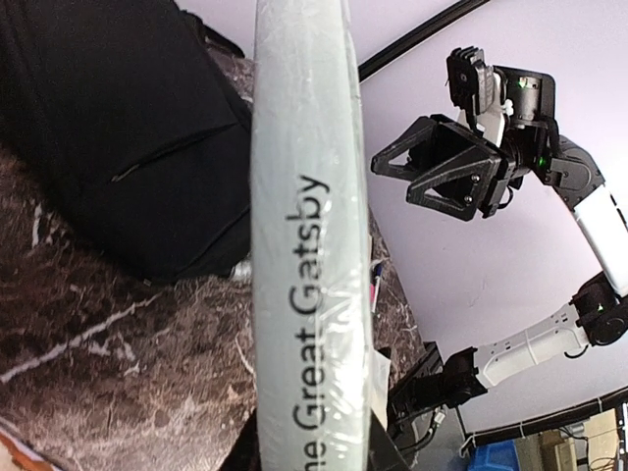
Tell me how far it is between pixel (x=511, y=161) and pixel (x=528, y=85). Report lengths in m. Roughly is fine. Leave out the unit.
0.10

What distance is pixel (x=51, y=448) from the camera at in m? Roughly is fine. Leave out the unit.
0.17

What is the distance between the camera and pixel (x=528, y=85) in m? Roughly is fine. Leave out the unit.
0.26

which is nearer, pixel (x=555, y=27) or pixel (x=105, y=287)
pixel (x=105, y=287)

Report the depth value at pixel (x=442, y=359). Report lengths in m. Roughly is fine. Leave out the unit.
0.76

Pixel (x=482, y=245) — depth in m? Roughly is fine. Leave out the unit.
0.70

Camera-to-pixel (x=511, y=161) range in m? Roughly is fine. Leave out the unit.
0.24

